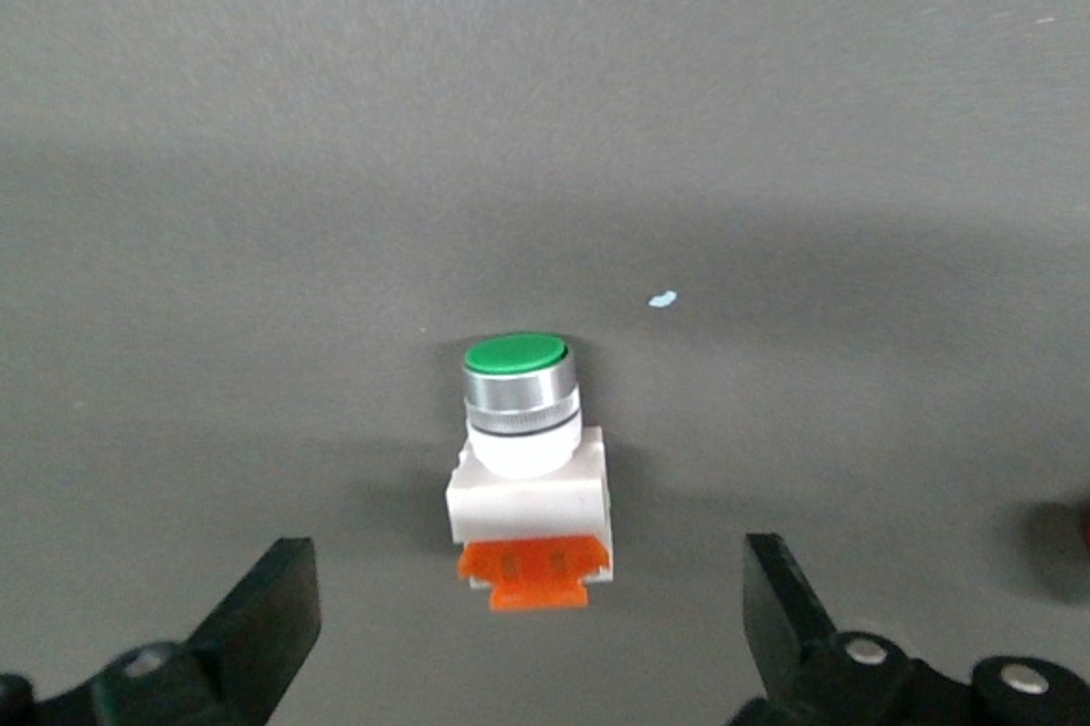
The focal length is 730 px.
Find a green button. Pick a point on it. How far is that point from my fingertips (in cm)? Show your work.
Where the fingertips would meet: pixel (533, 584), depth ≈ 16.4 cm
Green button: pixel (511, 355), depth ≈ 17.6 cm
Forward = object depth − fingertip depth = 17.6 − 16.4 = 1.2 cm
Right of the fingertips ≈ -0.6 cm
Down from the fingertips ≈ -5.1 cm
Straight-line distance = √(forward² + right² + down²) = √(1.2² + (-0.6)² + (-5.1)²) = 5.3 cm
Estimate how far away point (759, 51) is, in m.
0.17
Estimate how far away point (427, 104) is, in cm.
17.3
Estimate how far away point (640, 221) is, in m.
0.18
